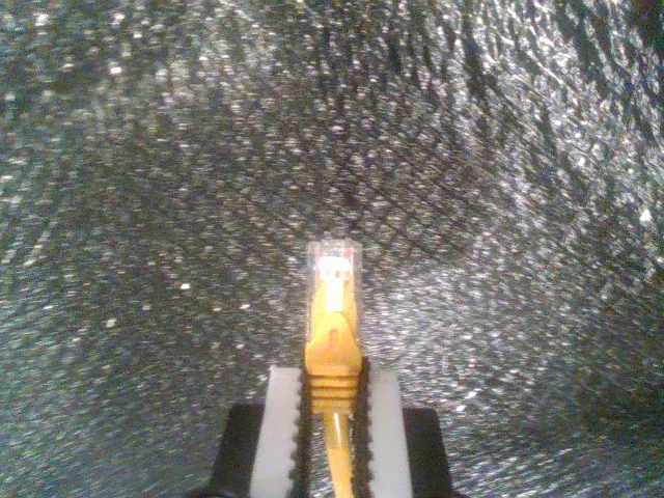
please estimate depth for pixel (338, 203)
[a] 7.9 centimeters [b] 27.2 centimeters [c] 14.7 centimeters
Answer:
b
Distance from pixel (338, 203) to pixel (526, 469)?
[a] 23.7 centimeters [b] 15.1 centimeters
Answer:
b
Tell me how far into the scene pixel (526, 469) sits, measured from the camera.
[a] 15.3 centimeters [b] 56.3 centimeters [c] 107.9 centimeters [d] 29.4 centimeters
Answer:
d
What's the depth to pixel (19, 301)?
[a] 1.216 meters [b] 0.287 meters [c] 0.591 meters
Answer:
b
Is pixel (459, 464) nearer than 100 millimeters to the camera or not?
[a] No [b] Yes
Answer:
a
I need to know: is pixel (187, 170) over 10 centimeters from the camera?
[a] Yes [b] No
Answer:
a
